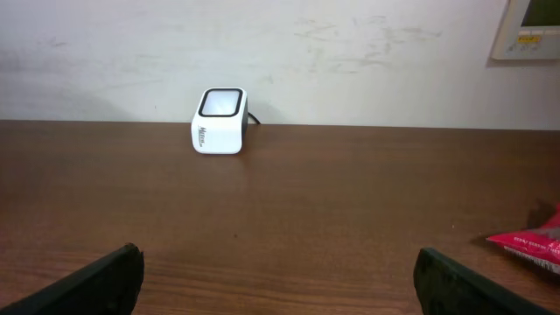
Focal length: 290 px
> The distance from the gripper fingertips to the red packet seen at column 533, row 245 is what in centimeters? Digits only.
30.9
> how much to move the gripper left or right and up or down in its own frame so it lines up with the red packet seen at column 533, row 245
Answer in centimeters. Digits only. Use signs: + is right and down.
[24.7, 12.0]
